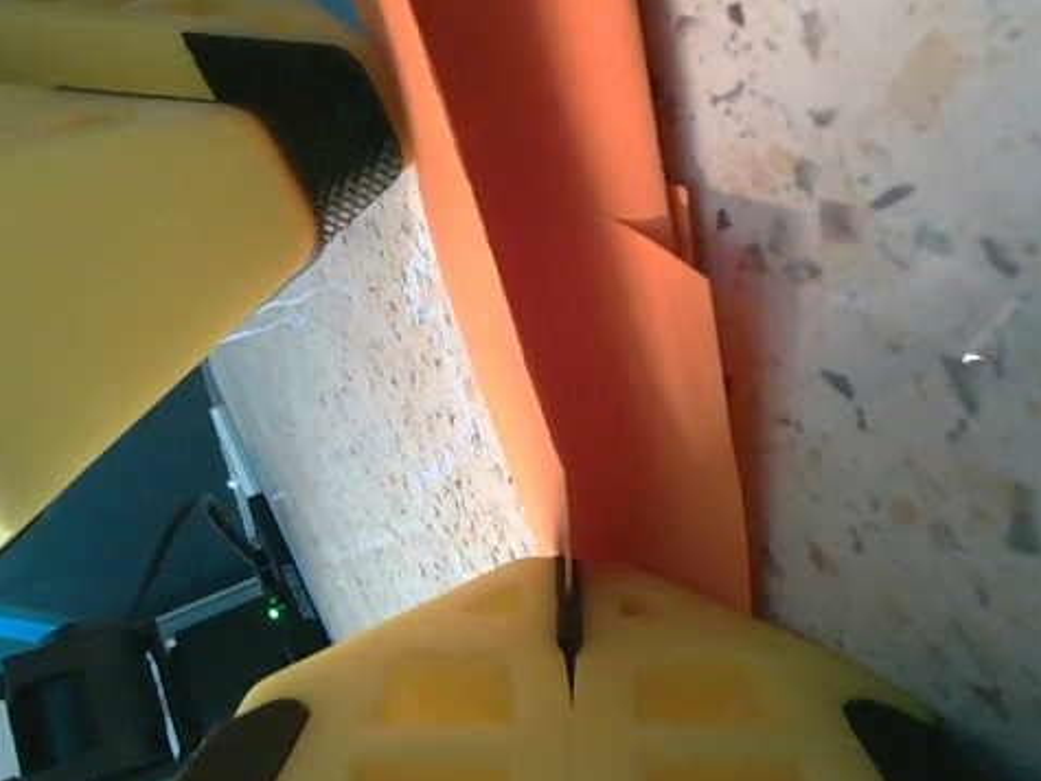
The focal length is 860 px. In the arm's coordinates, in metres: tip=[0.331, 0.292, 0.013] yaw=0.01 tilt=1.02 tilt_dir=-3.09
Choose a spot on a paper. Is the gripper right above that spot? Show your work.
Paper: at (516, 82)
Going straight down, the gripper lands at: (639, 574)
Gap right in the image ≈ -0.007 m
Gap up in the image ≈ 0.055 m
Image right, in the arm's axes = (cos(yaw), sin(yaw)) = (cos(0.01), sin(0.01)) = (1.000, 0.010)
Image up, in the arm's axes = (-sin(yaw), cos(yaw)) = (-0.010, 1.000)
Move = gap right * image right + gap up * image up = -0.007 * (1.000, 0.010) + 0.055 * (-0.010, 1.000) = (-0.008, 0.055) m
Goal = tip + move = (0.331, 0.292) + (-0.008, 0.055) = (0.323, 0.347) m
Distance to move = sqrt((-0.008)^2 + 0.055^2) = 0.056 m
Lined up (within 0.02 m)? 0.056 >= 0.02, so no
